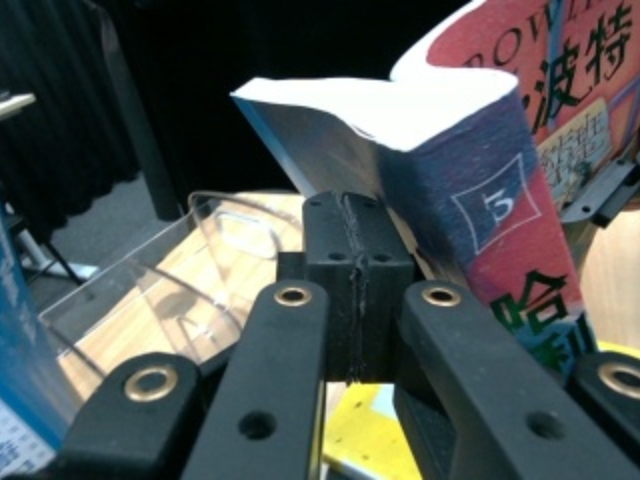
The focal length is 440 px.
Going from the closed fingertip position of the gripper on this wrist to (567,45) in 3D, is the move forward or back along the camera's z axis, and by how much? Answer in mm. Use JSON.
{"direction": "forward", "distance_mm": 31}

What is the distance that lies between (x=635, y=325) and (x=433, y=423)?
0.37 m

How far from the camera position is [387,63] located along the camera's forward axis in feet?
3.65

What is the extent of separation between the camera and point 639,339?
35.0 centimetres

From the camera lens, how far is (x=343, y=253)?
0.09 metres

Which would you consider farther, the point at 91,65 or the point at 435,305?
the point at 91,65

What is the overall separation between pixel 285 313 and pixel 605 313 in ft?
1.30

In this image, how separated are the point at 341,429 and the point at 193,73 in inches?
54.31

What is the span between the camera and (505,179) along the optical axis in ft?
0.31

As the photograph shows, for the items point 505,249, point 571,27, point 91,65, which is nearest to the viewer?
point 505,249

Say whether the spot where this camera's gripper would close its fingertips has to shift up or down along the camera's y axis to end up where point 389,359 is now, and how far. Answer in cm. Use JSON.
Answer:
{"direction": "down", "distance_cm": 3.0}

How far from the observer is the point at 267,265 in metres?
0.38

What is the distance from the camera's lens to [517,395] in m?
0.06

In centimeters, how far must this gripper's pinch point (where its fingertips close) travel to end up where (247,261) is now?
29.5

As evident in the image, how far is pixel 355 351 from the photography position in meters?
0.09

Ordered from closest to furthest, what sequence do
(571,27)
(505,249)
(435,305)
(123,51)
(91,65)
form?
(435,305)
(505,249)
(571,27)
(123,51)
(91,65)

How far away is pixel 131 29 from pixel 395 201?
56.61 inches

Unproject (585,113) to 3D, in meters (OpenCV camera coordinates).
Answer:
(0.099, -0.048, 0.164)

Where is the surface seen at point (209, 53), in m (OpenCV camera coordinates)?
(-0.347, -0.584, 1.344)

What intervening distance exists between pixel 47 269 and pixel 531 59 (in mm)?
2128

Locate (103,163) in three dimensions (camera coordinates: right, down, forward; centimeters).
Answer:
(-123.3, -43.8, 242.8)

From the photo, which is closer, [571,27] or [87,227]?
[571,27]

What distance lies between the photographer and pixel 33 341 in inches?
10.19

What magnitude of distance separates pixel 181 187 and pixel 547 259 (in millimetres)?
1532

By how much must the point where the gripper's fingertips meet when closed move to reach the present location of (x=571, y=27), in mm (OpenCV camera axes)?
(76, -62, 28)

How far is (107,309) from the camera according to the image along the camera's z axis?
0.35 metres

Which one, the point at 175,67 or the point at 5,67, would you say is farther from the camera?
the point at 5,67
